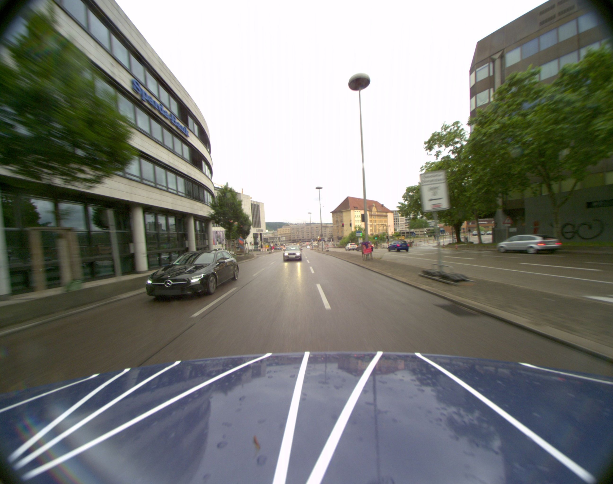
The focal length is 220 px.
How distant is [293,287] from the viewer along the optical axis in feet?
26.6

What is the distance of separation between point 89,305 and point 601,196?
3590cm

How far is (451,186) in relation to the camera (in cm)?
2413

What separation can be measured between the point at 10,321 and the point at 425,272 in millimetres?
11857

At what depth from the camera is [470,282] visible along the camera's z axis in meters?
6.60

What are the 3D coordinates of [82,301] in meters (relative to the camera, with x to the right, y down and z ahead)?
(-6.03, 1.53, 5.77)

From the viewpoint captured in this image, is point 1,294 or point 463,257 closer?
point 1,294

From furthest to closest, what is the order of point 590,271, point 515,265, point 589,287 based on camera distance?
point 515,265 → point 590,271 → point 589,287

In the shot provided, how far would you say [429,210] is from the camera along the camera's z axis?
6.89 meters

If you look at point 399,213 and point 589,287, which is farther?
point 399,213

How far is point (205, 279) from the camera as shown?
258 inches

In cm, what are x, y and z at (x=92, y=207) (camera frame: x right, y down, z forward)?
(-1275, -220, 1274)

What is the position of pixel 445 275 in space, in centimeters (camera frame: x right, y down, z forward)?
(498, 112, 779)

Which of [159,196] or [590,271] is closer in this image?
[590,271]

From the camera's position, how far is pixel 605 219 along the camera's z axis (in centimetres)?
1936

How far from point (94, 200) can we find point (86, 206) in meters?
0.51

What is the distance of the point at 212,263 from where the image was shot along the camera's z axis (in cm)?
829

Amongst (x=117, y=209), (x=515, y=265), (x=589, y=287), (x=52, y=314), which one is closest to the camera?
(x=52, y=314)

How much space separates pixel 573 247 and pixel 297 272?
21161 millimetres

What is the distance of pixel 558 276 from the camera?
7.93m

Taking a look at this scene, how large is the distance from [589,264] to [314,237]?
6415cm

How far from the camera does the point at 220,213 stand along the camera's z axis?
19.5 metres

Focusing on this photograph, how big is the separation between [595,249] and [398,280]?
18.1 m
